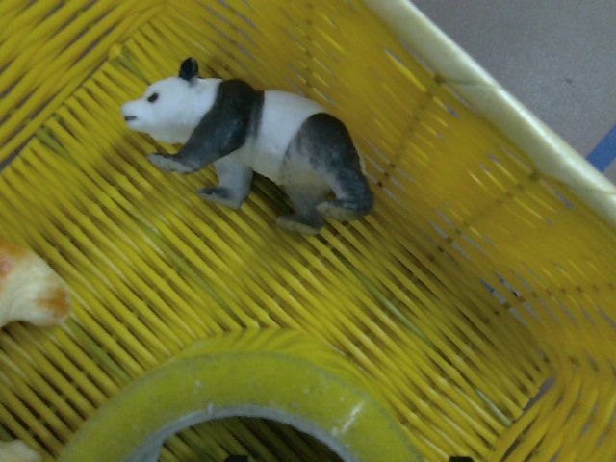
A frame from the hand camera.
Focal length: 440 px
Please tell me the depth of the spot at column 331, row 129 as seen from the camera.
[A] 5.9 in
[B] 11.1 in
[A] 5.9 in
Which one is more in the foreground, the spot at column 363, row 26 or the spot at column 315, row 136?
[A] the spot at column 363, row 26
[B] the spot at column 315, row 136
[A] the spot at column 363, row 26
Find the distance between the spot at column 607, row 60 and the camera.
[A] 8.1 in
[B] 3.9 in
[C] 5.6 in
[A] 8.1 in
